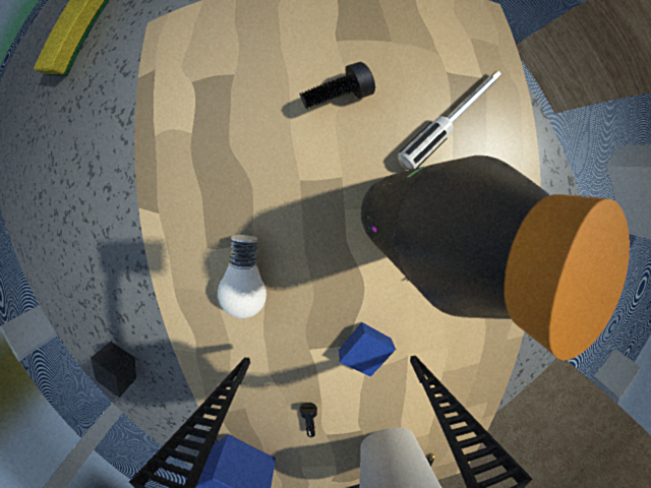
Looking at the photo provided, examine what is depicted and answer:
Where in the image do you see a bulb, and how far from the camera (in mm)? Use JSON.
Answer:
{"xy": [242, 280], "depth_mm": 140}

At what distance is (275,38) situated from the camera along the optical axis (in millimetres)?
133

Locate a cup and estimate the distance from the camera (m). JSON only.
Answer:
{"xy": [395, 462], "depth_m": 0.154}

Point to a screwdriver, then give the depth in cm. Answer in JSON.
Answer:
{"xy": [438, 130], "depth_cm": 13.4}

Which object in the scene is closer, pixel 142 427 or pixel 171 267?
pixel 171 267

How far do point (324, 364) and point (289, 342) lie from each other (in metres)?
0.034

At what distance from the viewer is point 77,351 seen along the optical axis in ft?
0.622

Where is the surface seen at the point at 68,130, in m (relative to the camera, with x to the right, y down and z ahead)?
(-0.255, -0.113, 0.139)

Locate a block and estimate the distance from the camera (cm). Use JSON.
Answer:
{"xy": [366, 350], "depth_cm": 16.1}

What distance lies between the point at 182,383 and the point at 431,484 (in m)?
0.239

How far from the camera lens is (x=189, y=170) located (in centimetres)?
15.1

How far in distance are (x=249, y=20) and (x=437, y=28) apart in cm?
14.0

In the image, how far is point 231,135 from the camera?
5.80 inches

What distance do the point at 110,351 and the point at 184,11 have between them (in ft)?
1.044

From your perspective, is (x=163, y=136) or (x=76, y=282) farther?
(x=76, y=282)

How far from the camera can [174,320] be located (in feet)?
0.572

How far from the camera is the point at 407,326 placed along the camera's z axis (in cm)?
17.4

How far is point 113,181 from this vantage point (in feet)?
0.498

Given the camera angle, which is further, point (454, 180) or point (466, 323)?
point (466, 323)

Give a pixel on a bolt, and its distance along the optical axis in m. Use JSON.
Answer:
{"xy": [308, 414], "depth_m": 0.175}

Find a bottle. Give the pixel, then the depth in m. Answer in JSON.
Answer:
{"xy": [476, 236], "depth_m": 0.047}

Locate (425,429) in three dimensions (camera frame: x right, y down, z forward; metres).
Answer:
(0.105, 0.195, 0.202)

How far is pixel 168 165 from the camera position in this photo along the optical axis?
0.150 m
